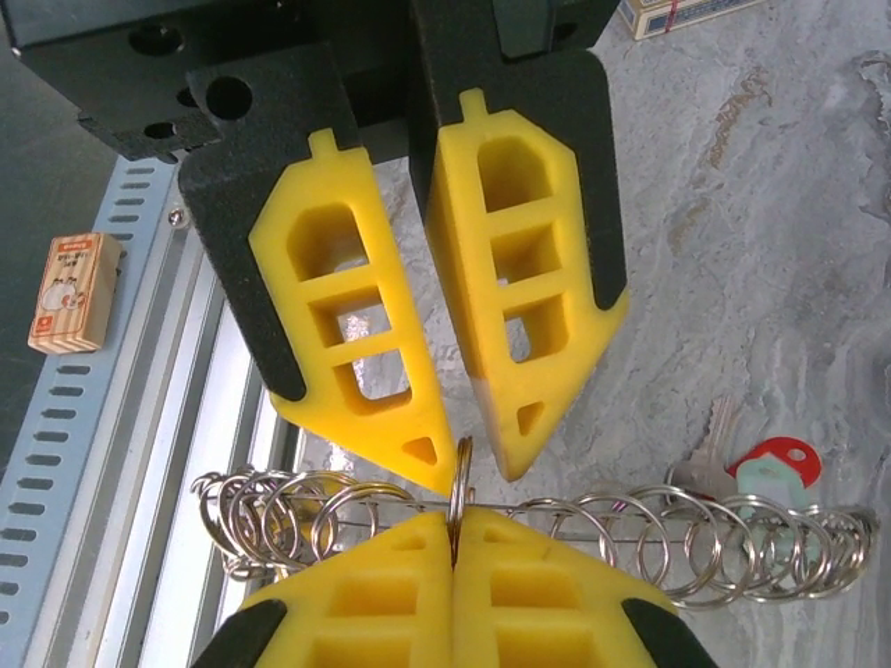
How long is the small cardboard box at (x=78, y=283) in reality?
Approximately 6.2 cm.
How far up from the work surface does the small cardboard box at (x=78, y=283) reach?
Its top is 1.8 cm up.
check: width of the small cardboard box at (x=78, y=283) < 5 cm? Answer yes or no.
Yes
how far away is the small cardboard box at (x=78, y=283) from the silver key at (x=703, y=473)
Somewhere around 29.8 cm.
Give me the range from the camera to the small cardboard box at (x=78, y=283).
The camera is 26.4 cm from the small cardboard box at (x=78, y=283).
